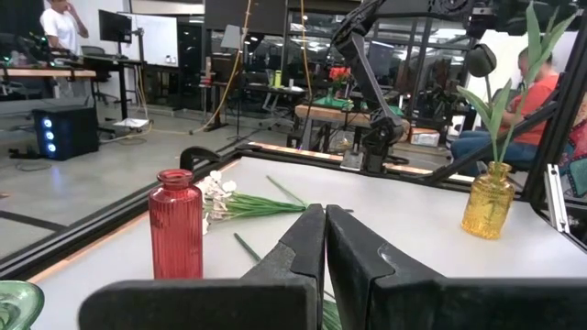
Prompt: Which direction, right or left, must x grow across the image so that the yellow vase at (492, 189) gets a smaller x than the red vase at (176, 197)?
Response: Left

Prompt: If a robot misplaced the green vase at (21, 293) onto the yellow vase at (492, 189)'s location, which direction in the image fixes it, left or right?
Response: Left

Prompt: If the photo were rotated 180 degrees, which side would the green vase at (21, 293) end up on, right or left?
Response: Right

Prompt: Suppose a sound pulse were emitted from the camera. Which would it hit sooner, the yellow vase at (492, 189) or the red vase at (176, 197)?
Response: The red vase

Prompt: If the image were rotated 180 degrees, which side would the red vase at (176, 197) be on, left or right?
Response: Right

